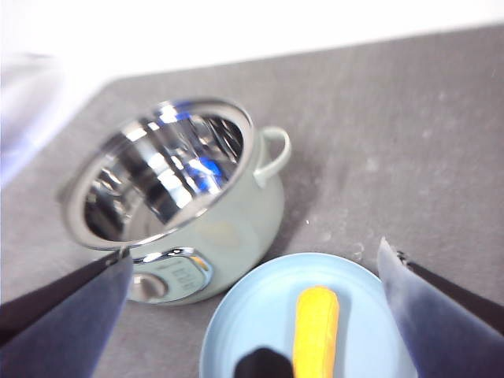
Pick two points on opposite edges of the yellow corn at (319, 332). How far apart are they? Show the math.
Actual size ≈ 3.7 cm
Opposite edges: (295, 330), (336, 334)
Apparent size = √((336 - 295)² + (334 - 330)²) = 41 px
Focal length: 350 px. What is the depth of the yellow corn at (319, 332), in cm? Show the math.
Depth = focal length · actual size / apparent size = 350 · 3.7 / 41 = 31.6 cm
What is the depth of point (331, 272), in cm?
38.1
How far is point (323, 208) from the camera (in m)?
0.46
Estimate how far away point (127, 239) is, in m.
0.46
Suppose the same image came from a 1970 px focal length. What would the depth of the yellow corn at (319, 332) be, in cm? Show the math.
Depth = focal length · actual size / apparent size = 1970 · 3.7 / 41 = 177.8 cm
